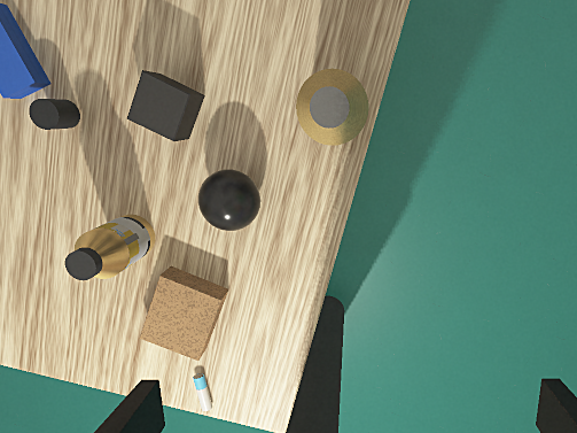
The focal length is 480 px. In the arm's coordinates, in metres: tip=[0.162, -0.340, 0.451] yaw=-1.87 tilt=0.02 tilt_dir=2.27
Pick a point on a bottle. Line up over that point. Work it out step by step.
Bottle: at (332, 107)
Going straight down, the gripper lands at: (353, 182)
Gap right in the picture ~ -0.017 m
Gap up in the picture ~ 0.081 m
Picture right, in the arm's axes = (cos(yaw), sin(yaw)) = (cos(-1.87), sin(-1.87)) = (-0.295, -0.956)
Picture up, in the arm's axes = (-sin(yaw), cos(yaw)) = (0.956, -0.295)
Move = gap right * picture right + gap up * picture up = -0.017 * (-0.295, -0.956) + 0.081 * (0.956, -0.295) = (0.082, -0.008) m
New position = tip + move = (0.162, -0.340) + (0.082, -0.008) = (0.244, -0.348) m
Length of the move = sqrt(0.082**2 + (-0.008)**2) = 0.082 m
Already lined up (within 0.02 m)? 0.082 >= 0.02, so no
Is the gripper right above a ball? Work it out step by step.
Ball: at (228, 200)
Going straight down, the gripper lands at: (353, 182)
Gap right in the picture ~ -0.128 m
Gap up in the picture ~ -0.008 m
Picture right, in the arm's axes = (cos(yaw), sin(yaw)) = (cos(-1.87), sin(-1.87)) = (-0.295, -0.956)
Picture up, in the arm's axes = (-sin(yaw), cos(yaw)) = (0.956, -0.295)
Move = gap right * picture right + gap up * picture up = -0.128 * (-0.295, -0.956) + (-0.008) * (0.956, -0.295) = (0.030, 0.125) m
New position = tip + move = (0.162, -0.340) + (0.030, 0.125) = (0.192, -0.215) m
Length of the move = sqrt(0.030**2 + 0.125**2) = 0.129 m
Lined up (within 0.02 m)? 0.129 >= 0.02, so no
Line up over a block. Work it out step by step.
Block: at (165, 106)
Going straight down, the gripper lands at: (353, 182)
Gap right in the picture ~ -0.188 m
Gap up in the picture ~ 0.083 m
Picture right, in the arm's axes = (cos(yaw), sin(yaw)) = (cos(-1.87), sin(-1.87)) = (-0.295, -0.956)
Picture up, in the arm's axes = (-sin(yaw), cos(yaw)) = (0.956, -0.295)
Move = gap right * picture right + gap up * picture up = -0.188 * (-0.295, -0.956) + 0.083 * (0.956, -0.295) = (0.135, 0.155) m
New position = tip + move = (0.162, -0.340) + (0.135, 0.155) = (0.297, -0.185) m
Length of the move = sqrt(0.135**2 + 0.155**2) = 0.206 m
Already lined up (within 0.02 m)? 0.206 >= 0.02, so no
